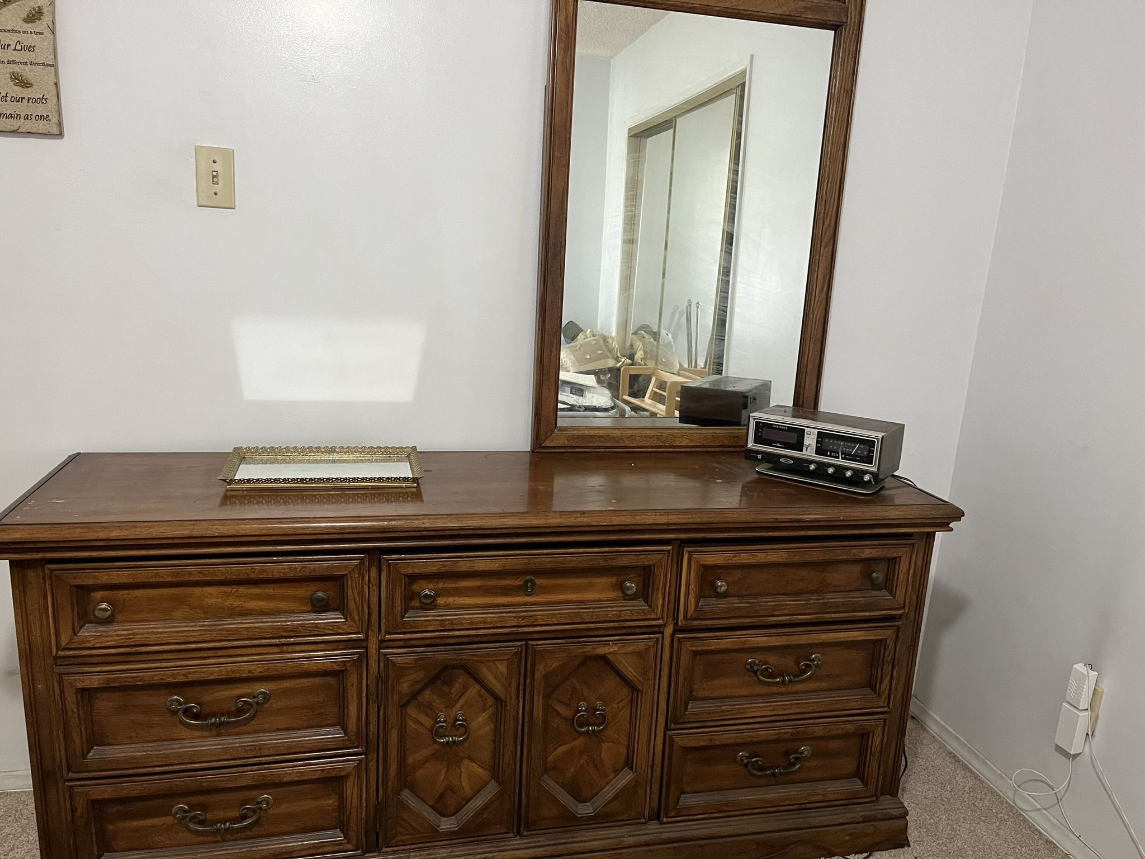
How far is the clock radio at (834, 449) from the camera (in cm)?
166.0
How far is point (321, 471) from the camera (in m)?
1.56
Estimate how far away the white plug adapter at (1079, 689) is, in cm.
177.1
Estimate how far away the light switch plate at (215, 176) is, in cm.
160.7
